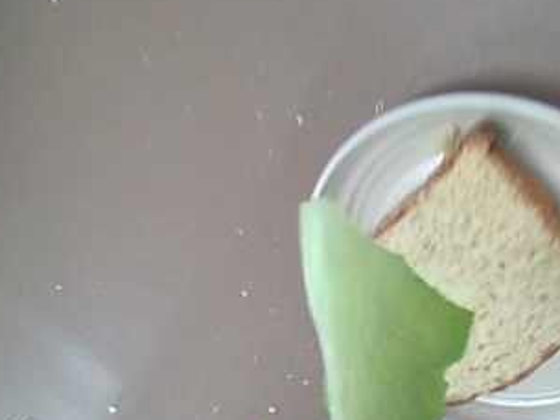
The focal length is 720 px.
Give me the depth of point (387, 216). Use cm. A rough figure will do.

Its depth is about 35 cm.

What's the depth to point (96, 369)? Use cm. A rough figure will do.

Close to 57 cm.

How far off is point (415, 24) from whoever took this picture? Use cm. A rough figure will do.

Maybe 33 cm.

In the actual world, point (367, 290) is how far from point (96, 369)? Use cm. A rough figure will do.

About 45 cm.

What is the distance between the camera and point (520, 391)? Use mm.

Point (520, 391) sits about 356 mm away.

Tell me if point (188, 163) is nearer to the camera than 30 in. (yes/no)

yes

